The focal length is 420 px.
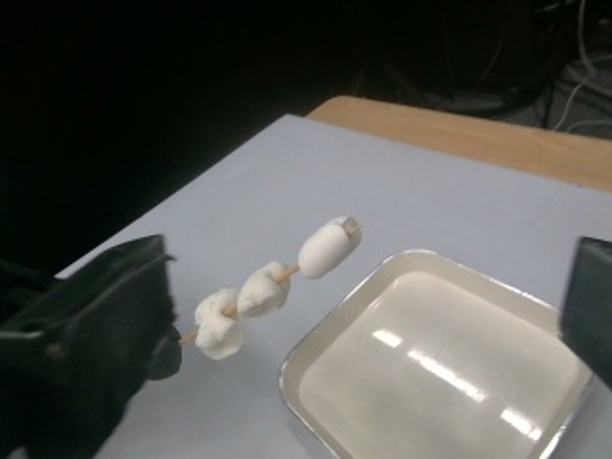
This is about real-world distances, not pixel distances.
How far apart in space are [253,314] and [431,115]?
43.0cm

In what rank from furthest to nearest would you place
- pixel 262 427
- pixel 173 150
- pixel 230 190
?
pixel 173 150, pixel 230 190, pixel 262 427

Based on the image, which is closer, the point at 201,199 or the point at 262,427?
the point at 262,427

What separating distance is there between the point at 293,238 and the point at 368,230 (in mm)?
73

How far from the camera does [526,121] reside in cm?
144.2

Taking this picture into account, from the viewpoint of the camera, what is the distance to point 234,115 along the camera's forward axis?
1.127m

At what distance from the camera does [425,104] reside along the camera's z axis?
4.973 ft

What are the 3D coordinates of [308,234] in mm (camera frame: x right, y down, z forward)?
(3, 5, 398)

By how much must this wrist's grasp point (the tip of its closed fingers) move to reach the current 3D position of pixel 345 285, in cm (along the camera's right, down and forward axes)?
(1.9, 3.9, 22.5)

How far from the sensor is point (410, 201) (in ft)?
1.262

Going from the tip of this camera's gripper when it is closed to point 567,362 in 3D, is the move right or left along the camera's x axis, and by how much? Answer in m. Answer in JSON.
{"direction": "right", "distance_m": 0.139}

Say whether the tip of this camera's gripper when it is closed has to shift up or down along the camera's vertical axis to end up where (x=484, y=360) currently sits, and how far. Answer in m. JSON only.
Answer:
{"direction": "down", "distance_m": 0.075}

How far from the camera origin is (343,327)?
0.988 feet

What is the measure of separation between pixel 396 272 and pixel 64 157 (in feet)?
2.729

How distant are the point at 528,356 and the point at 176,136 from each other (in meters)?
0.959

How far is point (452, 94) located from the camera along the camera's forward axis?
150.4cm

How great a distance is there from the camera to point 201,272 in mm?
407

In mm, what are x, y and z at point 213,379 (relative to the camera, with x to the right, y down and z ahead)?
(-69, 112, 311)

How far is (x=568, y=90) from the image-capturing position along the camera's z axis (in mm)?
1498

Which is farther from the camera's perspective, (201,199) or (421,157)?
(201,199)

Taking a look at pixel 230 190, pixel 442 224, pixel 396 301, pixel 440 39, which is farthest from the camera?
pixel 440 39

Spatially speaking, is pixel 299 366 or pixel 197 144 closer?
pixel 299 366

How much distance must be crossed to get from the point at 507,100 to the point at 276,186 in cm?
130.2

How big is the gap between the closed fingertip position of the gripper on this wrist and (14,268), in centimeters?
19.4

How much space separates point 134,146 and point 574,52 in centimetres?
161.7

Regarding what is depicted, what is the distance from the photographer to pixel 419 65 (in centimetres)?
147.3

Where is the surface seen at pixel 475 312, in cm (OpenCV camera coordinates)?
(11.5, 5.7, 27.8)
